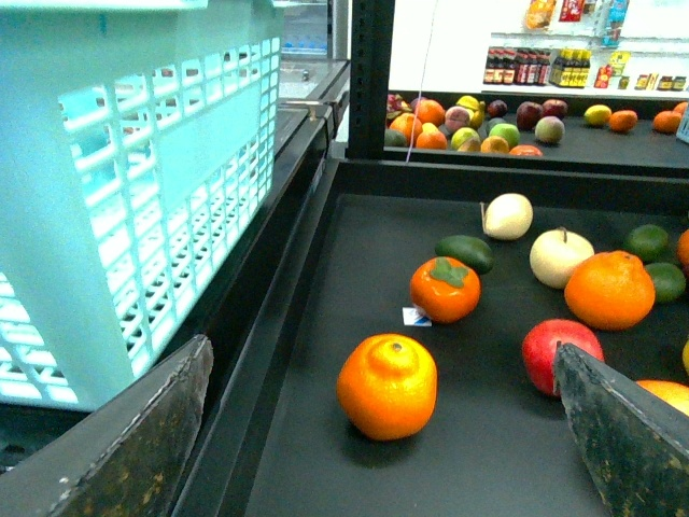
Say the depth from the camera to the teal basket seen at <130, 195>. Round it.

21 centimeters.

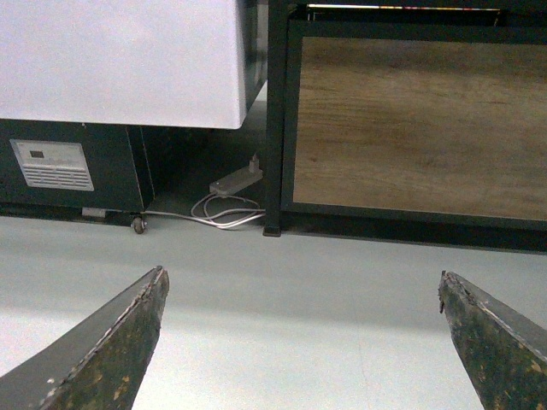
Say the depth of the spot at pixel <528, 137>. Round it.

77 centimeters.

